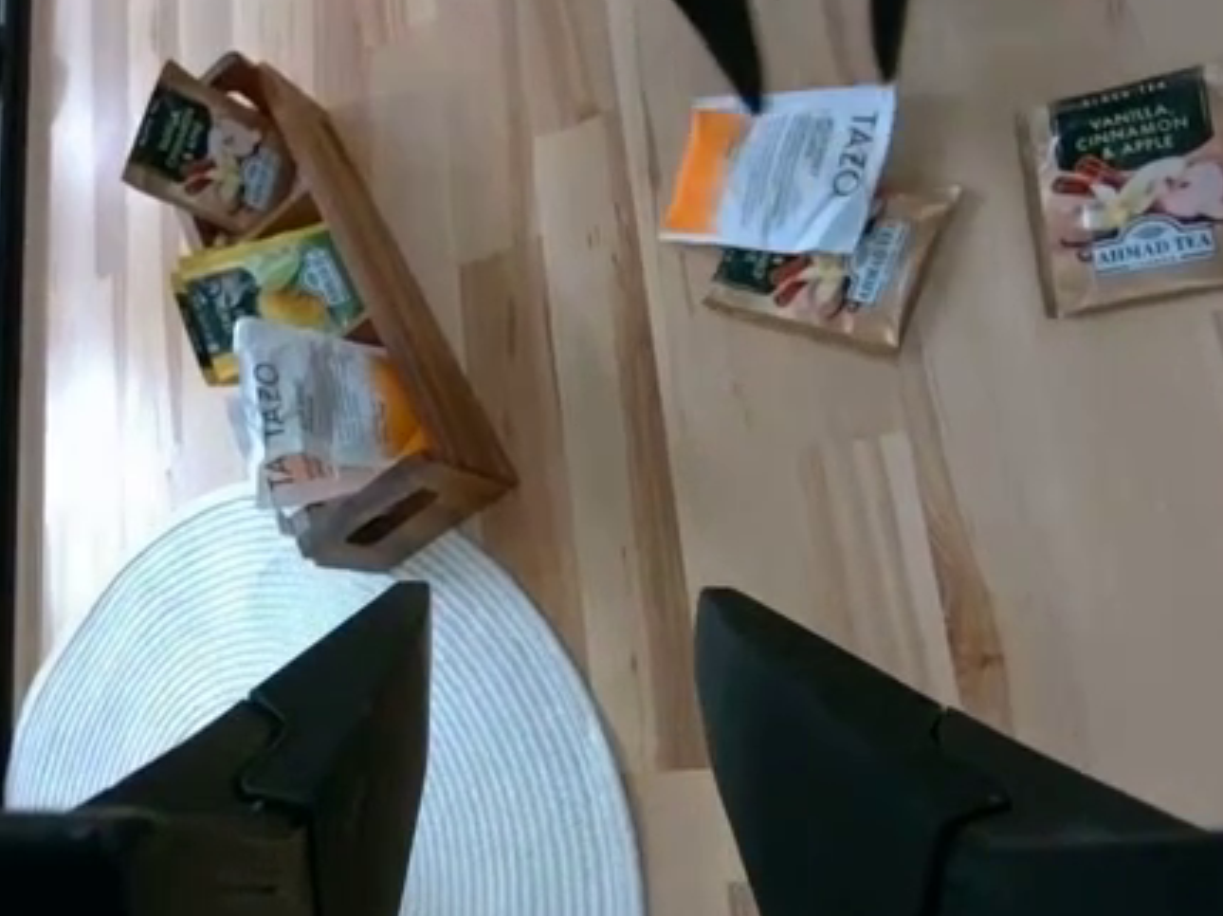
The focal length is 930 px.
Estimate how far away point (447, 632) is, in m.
0.404
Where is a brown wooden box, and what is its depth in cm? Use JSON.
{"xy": [379, 524], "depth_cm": 37.9}
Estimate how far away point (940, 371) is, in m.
0.325
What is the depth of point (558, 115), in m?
0.419
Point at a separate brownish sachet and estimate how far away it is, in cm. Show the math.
Position in the image: (1150, 172)
Endpoints: (1135, 83), (1167, 294)
Size in pixels = √((1167 - 1135)² + (294 - 83)²) = 213 px
Actual size ≈ 7.4 cm
Depth = focal length · actual size / size in pixels = 930 · 7.4 / 213 = 32.3 cm
